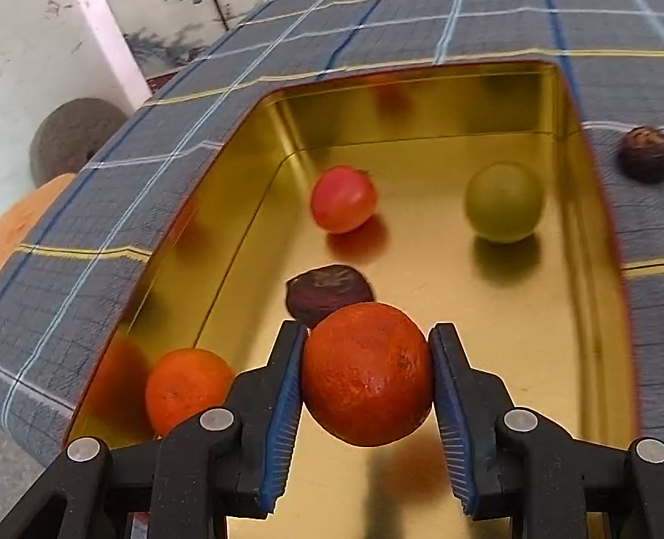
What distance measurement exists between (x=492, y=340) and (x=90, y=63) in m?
1.795

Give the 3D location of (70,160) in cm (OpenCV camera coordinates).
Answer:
(-92.1, -35.2, 134.5)

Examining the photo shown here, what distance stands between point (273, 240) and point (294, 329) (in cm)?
13.5

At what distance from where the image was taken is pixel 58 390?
21.4 cm

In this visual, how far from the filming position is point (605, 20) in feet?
1.018

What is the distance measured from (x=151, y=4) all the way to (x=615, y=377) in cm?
167.1

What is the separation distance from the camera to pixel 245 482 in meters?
0.069

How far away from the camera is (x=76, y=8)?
51.14 inches

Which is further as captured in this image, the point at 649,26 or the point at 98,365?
the point at 649,26

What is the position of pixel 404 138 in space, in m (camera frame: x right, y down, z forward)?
(0.044, -0.079, 0.262)

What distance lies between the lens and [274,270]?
22.8cm

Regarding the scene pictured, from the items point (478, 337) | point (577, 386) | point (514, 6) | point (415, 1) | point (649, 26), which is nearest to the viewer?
point (577, 386)

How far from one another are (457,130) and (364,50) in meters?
0.184

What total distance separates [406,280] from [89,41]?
1768 mm

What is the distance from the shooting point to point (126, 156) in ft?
1.257

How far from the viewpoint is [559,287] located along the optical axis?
172 mm

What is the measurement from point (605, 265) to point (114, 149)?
1.420 feet

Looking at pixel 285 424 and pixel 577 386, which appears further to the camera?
pixel 577 386

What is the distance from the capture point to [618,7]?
1.062 ft

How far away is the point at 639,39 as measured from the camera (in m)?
0.276

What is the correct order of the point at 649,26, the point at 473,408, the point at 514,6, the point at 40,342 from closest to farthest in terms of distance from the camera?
the point at 473,408, the point at 40,342, the point at 649,26, the point at 514,6

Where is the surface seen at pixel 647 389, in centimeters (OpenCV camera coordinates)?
(11.2, 4.7, 13.0)

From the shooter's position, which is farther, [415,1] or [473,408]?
[415,1]
